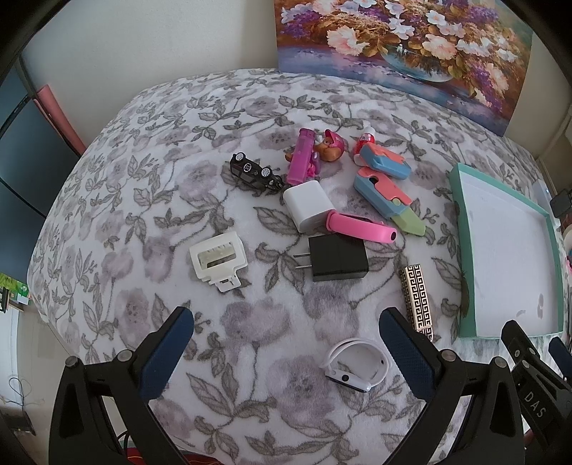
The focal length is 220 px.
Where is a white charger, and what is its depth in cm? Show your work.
Pixel: (306, 200)
Edges: (300, 184), (319, 225)
Apparent span = √((319 - 300)² + (225 - 184)²) = 45 px
Actual span ≈ 4.8 cm
Depth = focal length · actual span / apparent span = 220 · 4.8 / 45 = 23.5 cm
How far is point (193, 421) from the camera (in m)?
0.16
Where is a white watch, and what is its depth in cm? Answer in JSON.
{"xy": [340, 376], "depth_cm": 14.7}
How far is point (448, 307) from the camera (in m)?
0.18
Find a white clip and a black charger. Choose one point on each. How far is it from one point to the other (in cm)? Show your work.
White clip: at (217, 257), depth ≈ 20.5 cm
Black charger: at (336, 255), depth ≈ 19.1 cm
Gap in the image plane ≈ 11.1 cm
Depth gap = 20.5 - 19.1 = 1.4 cm
Straight-line distance = √(gap in the image plane² + depth gap²) = √(11.1² + 1.4²) = 11.2 cm
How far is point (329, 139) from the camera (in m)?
0.24
